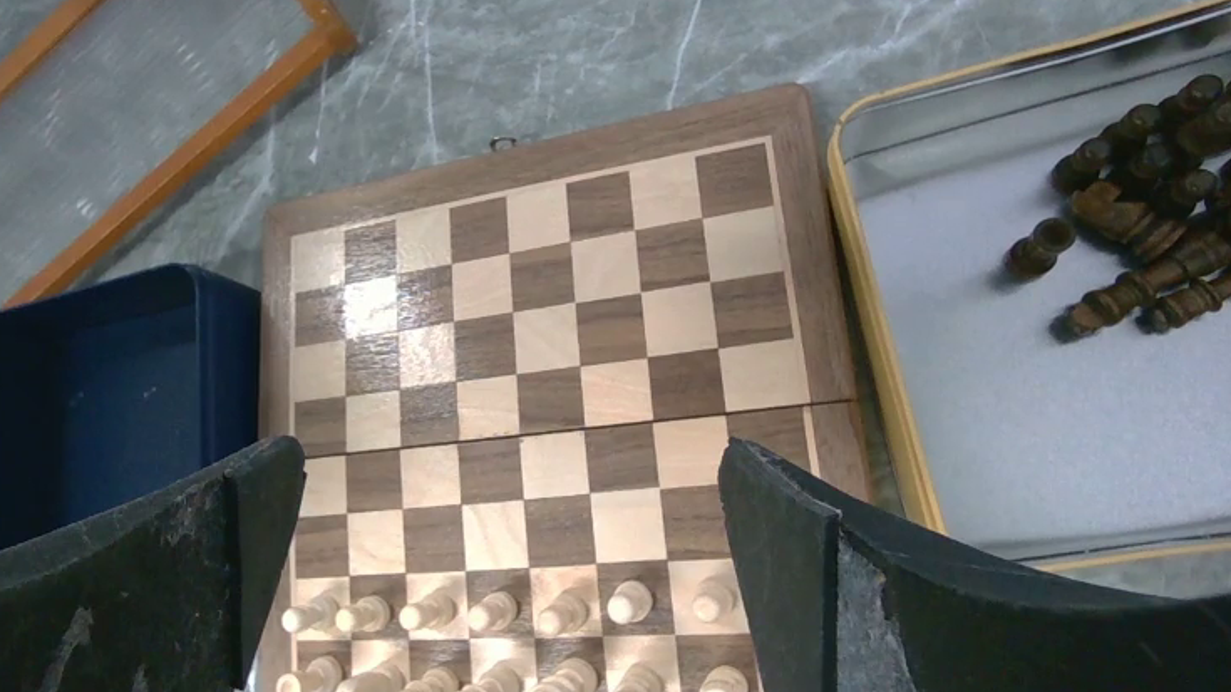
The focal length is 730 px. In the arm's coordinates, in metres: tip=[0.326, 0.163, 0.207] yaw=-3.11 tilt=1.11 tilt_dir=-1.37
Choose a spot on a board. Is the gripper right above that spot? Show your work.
Board: pixel (551, 315)
Spot straight below the gripper: (657, 491)
Error right in the picture ≈ -0.045 m
Error up in the picture ≈ 0.081 m
Picture right, in the arm's axes = (cos(yaw), sin(yaw)) = (cos(-3.11), sin(-3.11)) = (-1.000, -0.032)
Picture up, in the arm's axes = (-sin(yaw), cos(yaw)) = (0.032, -1.000)
Move = error right · picture right + error up · picture up = -0.045 · (-1.000, -0.032) + 0.081 · (0.032, -1.000) = (0.048, -0.080) m
New position = tip + move = (0.326, 0.163) + (0.048, -0.080) = (0.374, 0.083) m
Length of the move = √(0.048² + (-0.080)²) = 0.093 m
Lined up (within 0.02 m)? 0.093 ≥ 0.02, so no
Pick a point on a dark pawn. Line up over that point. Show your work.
Dark pawn: pixel (1079, 168)
Spot straight below the gripper: (657, 491)
Error right in the picture ≈ 0.172 m
Error up in the picture ≈ 0.123 m
Picture right, in the arm's axes = (cos(yaw), sin(yaw)) = (cos(-3.11), sin(-3.11)) = (-1.000, -0.032)
Picture up, in the arm's axes = (-sin(yaw), cos(yaw)) = (0.032, -1.000)
Move = error right · picture right + error up · picture up = 0.172 · (-1.000, -0.032) + 0.123 · (0.032, -1.000) = (-0.168, -0.129) m
New position = tip + move = (0.326, 0.163) + (-0.168, -0.129) = (0.158, 0.034) m
Length of the move = √((-0.168)² + (-0.129)²) = 0.212 m
Lined up already (within 0.02 m)? 0.212 ≥ 0.02, so no
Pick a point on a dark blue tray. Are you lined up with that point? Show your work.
Dark blue tray: pixel (103, 402)
Spot straight below the gripper: (657, 491)
Error right in the picture ≈ -0.348 m
Error up in the picture ≈ 0.060 m
Picture right, in the arm's axes = (cos(yaw), sin(yaw)) = (cos(-3.11), sin(-3.11)) = (-1.000, -0.032)
Picture up, in the arm's axes = (-sin(yaw), cos(yaw)) = (0.032, -1.000)
Move = error right · picture right + error up · picture up = -0.348 · (-1.000, -0.032) + 0.060 · (0.032, -1.000) = (0.350, -0.049) m
New position = tip + move = (0.326, 0.163) + (0.350, -0.049) = (0.676, 0.114) m
Length of the move = √(0.350² + (-0.049)²) = 0.353 m
Lined up (within 0.02 m)? 0.353 ≥ 0.02, so no
